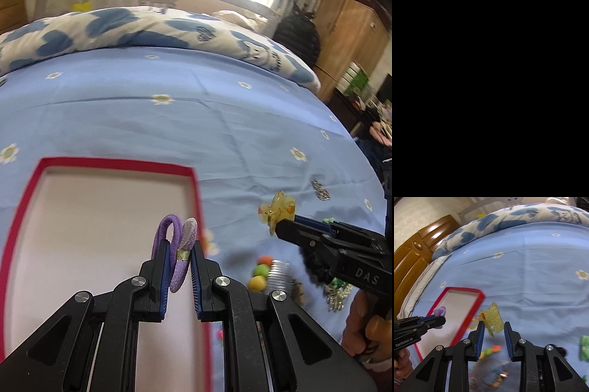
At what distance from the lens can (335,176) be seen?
1.333 ft

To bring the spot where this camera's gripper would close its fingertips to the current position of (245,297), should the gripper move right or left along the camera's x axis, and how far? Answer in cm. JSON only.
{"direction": "right", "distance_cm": 3.4}

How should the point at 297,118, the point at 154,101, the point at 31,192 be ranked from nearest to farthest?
the point at 31,192 → the point at 154,101 → the point at 297,118

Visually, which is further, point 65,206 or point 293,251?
point 293,251

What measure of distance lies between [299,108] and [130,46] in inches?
27.38

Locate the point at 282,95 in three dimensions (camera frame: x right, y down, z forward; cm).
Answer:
(35.3, -39.6, 60.8)

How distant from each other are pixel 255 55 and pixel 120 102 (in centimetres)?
73.2

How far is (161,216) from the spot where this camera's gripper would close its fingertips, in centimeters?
9.0

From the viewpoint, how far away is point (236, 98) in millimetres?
440

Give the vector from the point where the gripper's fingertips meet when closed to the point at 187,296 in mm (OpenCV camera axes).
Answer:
(4, 66, 42)

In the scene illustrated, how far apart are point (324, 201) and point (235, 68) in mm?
595

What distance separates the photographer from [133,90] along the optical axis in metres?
0.343

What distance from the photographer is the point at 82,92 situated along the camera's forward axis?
0.305 metres

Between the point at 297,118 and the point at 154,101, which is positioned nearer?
the point at 154,101

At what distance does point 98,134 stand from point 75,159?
0.249ft

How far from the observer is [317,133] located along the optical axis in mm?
524

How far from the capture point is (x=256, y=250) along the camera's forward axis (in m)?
0.223

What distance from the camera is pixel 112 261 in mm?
170

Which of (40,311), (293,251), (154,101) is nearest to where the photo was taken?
(40,311)

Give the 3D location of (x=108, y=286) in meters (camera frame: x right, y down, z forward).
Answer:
(-0.085, 0.090, 0.154)

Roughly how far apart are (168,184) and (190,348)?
0.649ft

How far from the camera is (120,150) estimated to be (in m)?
0.251

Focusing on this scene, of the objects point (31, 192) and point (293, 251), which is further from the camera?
point (293, 251)

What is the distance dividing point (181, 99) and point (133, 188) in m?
0.247

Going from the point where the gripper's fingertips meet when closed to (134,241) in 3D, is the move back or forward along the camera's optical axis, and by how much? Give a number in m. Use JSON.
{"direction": "forward", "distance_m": 0.059}

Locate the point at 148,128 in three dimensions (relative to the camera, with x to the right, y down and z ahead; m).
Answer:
(-0.077, -0.114, 0.290)

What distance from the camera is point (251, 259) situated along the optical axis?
213 mm
